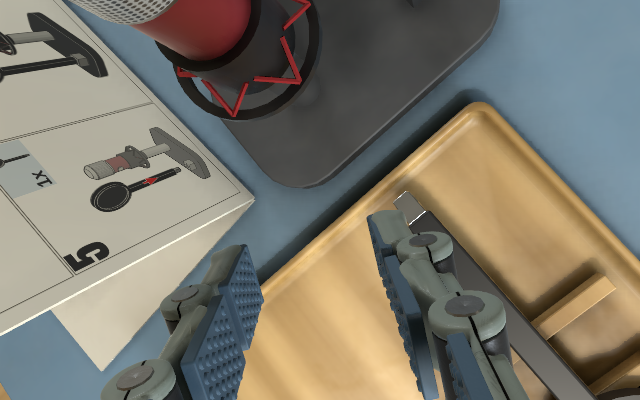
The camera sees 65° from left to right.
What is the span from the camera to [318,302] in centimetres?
35.9

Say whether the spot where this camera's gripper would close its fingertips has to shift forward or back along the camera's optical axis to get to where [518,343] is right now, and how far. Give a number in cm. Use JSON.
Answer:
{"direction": "forward", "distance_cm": 13.1}

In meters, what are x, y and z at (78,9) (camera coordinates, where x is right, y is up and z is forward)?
(-0.200, 0.158, 0.421)

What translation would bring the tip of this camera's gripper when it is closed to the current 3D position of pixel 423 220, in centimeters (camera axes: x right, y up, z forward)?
(6.6, 1.5, 14.6)

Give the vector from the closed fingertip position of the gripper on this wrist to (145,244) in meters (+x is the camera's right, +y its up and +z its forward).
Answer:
(-0.102, 0.001, 0.136)

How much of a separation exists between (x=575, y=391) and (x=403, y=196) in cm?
14.9

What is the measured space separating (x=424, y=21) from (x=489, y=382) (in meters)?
0.289

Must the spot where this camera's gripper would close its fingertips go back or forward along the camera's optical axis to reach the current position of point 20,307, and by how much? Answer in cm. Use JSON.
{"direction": "forward", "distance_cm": 7.9}

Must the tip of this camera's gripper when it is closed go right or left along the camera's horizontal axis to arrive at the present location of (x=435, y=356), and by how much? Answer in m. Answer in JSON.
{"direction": "right", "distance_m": 0.031}

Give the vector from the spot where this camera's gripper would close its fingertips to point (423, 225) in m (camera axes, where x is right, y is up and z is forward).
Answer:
(0.066, 0.012, 0.146)

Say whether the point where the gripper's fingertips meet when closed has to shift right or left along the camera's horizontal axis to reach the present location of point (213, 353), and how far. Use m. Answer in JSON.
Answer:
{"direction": "left", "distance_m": 0.025}

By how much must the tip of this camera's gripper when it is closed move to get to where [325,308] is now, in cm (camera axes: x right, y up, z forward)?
(0.6, -4.9, 19.0)

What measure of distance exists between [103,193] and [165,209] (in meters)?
0.038

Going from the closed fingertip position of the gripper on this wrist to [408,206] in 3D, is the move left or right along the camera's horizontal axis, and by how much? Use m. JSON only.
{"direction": "right", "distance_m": 0.058}

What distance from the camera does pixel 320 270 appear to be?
35.9 centimetres

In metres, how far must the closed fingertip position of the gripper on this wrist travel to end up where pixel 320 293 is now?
0.195

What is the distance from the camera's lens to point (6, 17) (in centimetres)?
37.5

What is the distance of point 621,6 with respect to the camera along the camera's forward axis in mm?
318

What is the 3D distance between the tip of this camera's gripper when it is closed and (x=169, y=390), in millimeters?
66

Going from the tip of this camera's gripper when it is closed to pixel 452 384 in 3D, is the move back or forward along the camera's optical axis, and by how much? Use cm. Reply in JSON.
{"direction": "back", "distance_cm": 6.0}
